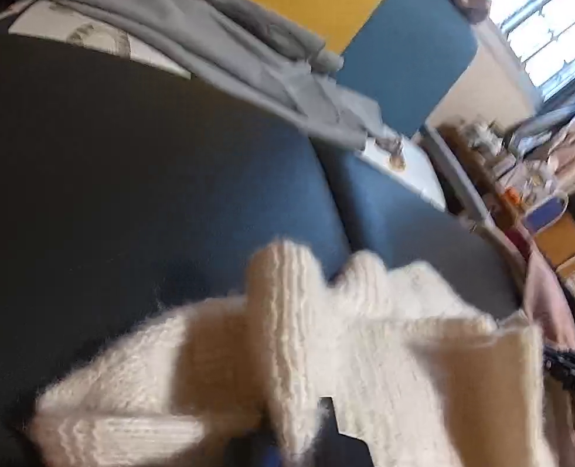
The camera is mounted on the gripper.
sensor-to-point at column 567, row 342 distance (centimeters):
48
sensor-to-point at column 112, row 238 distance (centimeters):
17
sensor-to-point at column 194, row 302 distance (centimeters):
17
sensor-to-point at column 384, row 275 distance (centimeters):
24
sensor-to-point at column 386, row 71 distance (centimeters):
89
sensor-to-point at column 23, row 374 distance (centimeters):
10
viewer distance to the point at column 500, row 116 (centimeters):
141
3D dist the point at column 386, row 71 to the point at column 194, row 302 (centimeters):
92
